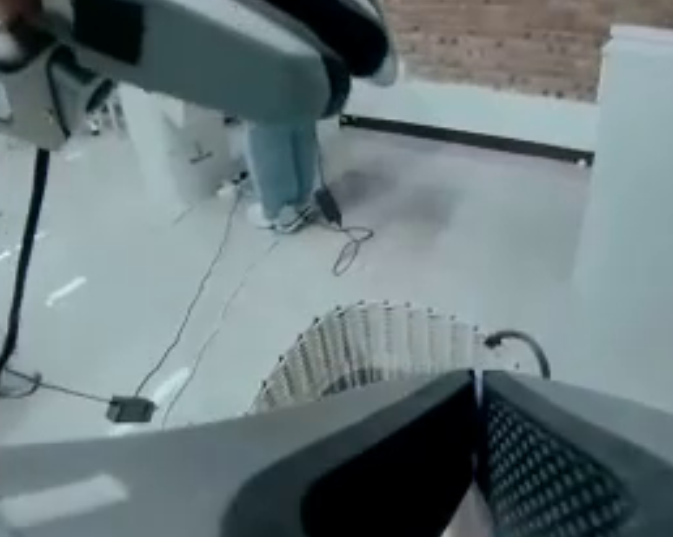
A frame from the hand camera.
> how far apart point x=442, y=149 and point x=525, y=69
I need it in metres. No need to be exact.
Approximately 0.68m
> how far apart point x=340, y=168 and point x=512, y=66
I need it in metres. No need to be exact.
Approximately 1.10m
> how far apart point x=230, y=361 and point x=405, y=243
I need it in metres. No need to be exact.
Approximately 0.75m
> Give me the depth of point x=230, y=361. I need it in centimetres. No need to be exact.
Approximately 130cm
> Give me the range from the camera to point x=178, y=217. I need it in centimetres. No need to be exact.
Approximately 201cm
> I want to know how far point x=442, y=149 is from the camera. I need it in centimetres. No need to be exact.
Approximately 217cm
